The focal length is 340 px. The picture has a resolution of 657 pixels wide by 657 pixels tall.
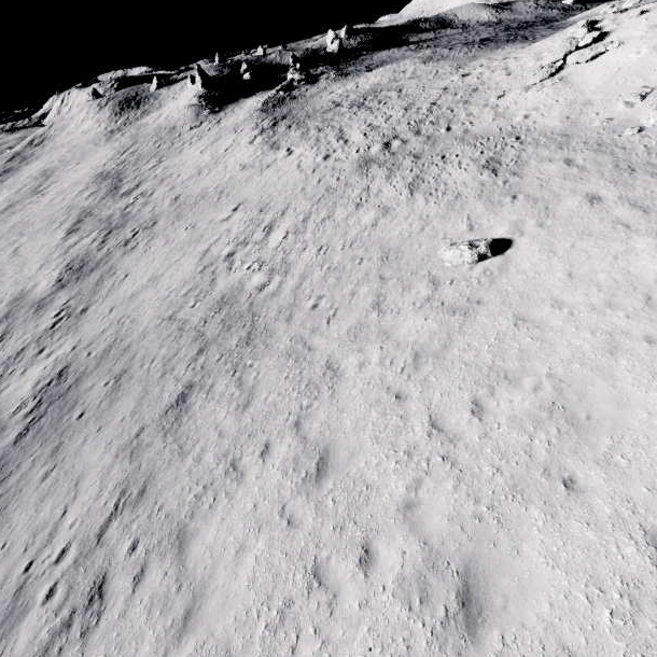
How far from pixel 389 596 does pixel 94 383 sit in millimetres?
14710

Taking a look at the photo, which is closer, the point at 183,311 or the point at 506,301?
the point at 506,301

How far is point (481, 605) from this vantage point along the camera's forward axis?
19.1ft

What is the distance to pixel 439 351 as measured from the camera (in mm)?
10164

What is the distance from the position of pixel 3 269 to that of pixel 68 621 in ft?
103

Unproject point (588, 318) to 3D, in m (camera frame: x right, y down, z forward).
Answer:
(6.85, -0.28, 9.05)

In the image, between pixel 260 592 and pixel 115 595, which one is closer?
pixel 260 592

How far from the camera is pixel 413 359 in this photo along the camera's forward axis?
10380mm

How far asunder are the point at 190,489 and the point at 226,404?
291cm

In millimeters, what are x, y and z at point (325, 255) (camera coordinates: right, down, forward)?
(-130, -3519, 16580)

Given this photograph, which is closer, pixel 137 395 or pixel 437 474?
pixel 437 474

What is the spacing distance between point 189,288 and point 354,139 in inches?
647

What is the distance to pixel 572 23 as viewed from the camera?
40401 millimetres

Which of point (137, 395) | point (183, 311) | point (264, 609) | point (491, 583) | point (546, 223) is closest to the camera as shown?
point (491, 583)

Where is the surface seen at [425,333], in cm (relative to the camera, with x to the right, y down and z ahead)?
(309, 15, 1093)

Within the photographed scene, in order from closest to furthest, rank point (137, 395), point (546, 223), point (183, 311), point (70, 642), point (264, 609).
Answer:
point (264, 609)
point (70, 642)
point (546, 223)
point (137, 395)
point (183, 311)

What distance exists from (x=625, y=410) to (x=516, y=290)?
4689 millimetres

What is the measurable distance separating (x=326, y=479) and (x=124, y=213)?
30.5 metres

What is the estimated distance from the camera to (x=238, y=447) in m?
10.7

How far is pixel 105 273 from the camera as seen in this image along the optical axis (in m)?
22.8

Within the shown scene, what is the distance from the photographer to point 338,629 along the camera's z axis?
6.41 metres

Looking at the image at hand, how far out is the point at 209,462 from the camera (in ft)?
34.9

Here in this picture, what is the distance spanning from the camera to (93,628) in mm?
8150
